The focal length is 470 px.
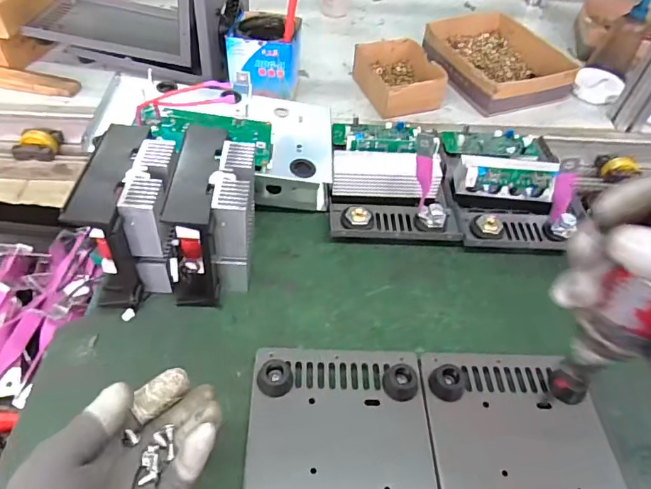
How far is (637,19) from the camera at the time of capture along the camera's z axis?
2.515 feet

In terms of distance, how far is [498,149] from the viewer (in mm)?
644

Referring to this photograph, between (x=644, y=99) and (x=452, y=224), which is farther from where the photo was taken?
(x=644, y=99)

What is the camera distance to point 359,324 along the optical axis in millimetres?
477

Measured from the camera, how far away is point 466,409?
0.415 meters

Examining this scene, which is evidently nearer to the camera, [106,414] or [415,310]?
[106,414]

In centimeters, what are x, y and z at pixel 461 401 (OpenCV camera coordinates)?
(11.9, 13.8, 41.9)

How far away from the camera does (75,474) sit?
0.259m

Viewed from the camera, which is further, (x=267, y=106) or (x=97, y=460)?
(x=267, y=106)

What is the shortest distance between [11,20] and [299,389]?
2.237 ft

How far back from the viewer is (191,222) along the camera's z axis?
389 mm

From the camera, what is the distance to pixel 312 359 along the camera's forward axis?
43.0cm

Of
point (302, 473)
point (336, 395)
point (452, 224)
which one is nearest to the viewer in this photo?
point (302, 473)

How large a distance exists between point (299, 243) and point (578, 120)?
526 millimetres

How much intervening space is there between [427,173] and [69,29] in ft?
2.095

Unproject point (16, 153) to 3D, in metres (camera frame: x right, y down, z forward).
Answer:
(-0.437, -0.128, 0.657)

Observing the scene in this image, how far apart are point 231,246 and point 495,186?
1.056 feet

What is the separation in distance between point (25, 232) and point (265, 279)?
15.76 inches

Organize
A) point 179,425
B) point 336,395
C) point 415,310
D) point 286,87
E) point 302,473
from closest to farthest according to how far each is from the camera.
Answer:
point 179,425 < point 302,473 < point 336,395 < point 415,310 < point 286,87

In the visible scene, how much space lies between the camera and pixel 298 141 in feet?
1.862

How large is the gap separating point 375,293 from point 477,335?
109mm

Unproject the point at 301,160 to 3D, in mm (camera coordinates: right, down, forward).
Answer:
(-28, -96, 542)

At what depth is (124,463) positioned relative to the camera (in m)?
0.293
